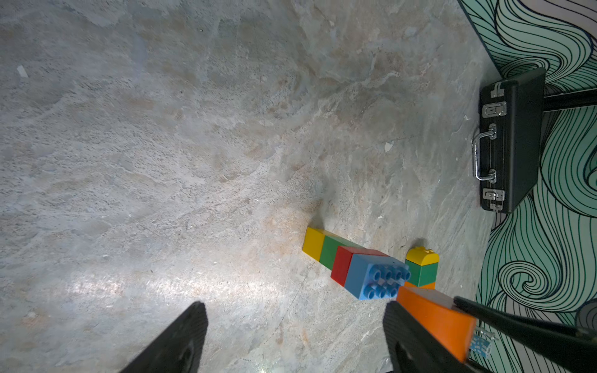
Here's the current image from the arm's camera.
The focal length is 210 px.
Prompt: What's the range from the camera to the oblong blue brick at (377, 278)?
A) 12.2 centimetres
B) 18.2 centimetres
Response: B) 18.2 centimetres

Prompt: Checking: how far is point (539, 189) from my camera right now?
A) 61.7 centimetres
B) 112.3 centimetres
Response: A) 61.7 centimetres

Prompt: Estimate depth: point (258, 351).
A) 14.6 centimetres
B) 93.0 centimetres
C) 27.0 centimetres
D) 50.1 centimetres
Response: C) 27.0 centimetres

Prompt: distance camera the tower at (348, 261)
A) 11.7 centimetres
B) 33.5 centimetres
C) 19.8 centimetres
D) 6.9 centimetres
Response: C) 19.8 centimetres

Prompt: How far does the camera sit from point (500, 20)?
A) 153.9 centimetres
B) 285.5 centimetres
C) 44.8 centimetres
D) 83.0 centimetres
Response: C) 44.8 centimetres

